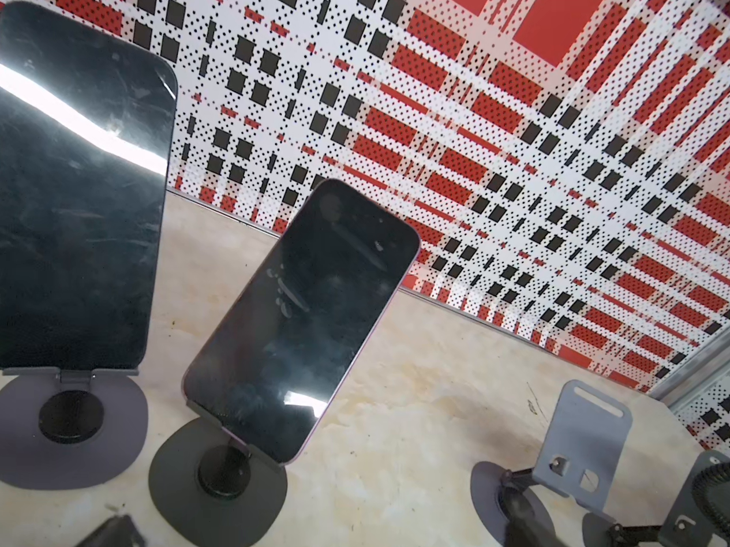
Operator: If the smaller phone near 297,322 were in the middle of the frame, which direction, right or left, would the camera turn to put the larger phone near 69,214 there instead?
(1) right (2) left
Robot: 2
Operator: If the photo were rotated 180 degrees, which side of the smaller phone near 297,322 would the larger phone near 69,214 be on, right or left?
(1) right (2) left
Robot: 1
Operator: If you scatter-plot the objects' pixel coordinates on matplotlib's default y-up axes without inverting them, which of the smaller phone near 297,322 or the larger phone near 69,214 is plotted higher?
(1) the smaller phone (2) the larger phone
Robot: 1
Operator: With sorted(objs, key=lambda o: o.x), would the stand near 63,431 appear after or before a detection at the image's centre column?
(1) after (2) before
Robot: 2
